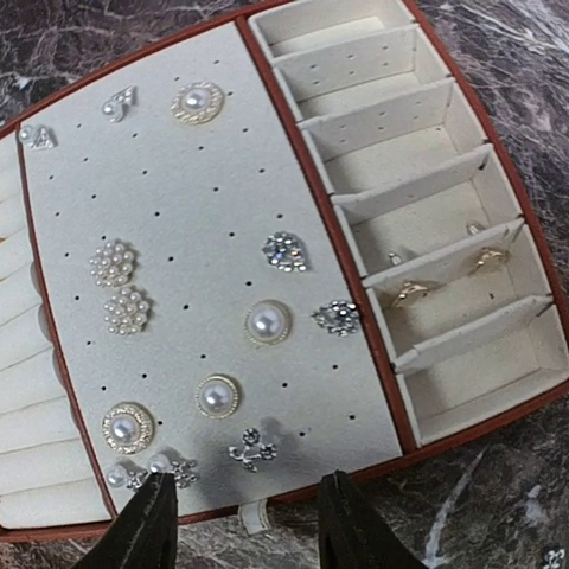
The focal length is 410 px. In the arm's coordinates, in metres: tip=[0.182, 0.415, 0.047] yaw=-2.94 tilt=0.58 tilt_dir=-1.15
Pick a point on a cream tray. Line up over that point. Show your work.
Cream tray: pixel (245, 267)
Spot straight below the gripper: (253, 478)
Gap right in the image ≈ -0.001 m
Gap up in the image ≈ 0.058 m
Image right, in the arm's axes = (cos(yaw), sin(yaw)) = (cos(-2.94), sin(-2.94)) = (-0.980, -0.200)
Image up, in the arm's axes = (-sin(yaw), cos(yaw)) = (0.200, -0.980)
Move = gap right × image right + gap up × image up = -0.001 × (-0.980, -0.200) + 0.058 × (0.200, -0.980) = (0.013, -0.057) m
Target = tip + move = (0.182, 0.415) + (0.013, -0.057) = (0.195, 0.358) m
Distance to move = √(0.013² + (-0.057)²) = 0.058 m
Lined up to begin with (within 0.02 m)? 0.058 ≥ 0.02, so no
